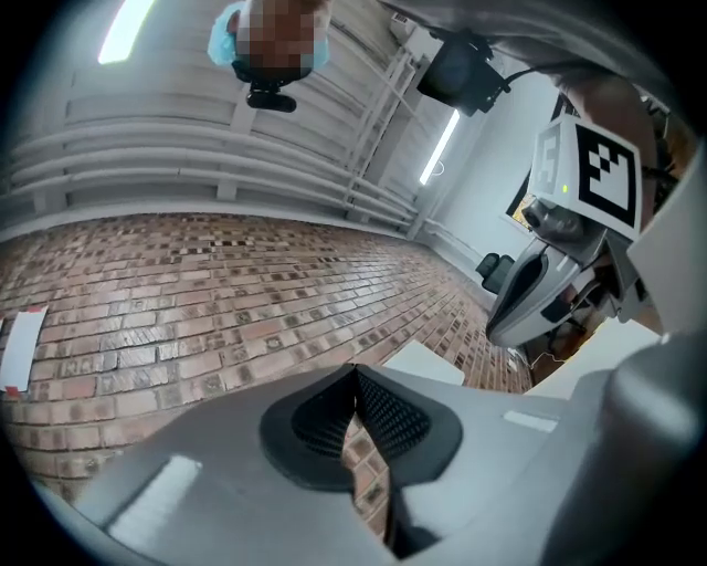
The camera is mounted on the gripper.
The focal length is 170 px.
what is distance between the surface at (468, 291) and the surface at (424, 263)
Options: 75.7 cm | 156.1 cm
75.7 cm
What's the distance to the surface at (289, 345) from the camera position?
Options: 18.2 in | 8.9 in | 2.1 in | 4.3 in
18.2 in
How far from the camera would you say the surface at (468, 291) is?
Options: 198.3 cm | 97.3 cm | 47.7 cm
198.3 cm
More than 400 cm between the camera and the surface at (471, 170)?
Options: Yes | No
No
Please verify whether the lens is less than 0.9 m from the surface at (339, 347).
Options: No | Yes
Yes
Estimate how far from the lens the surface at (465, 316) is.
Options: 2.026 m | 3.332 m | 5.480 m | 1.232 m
1.232 m
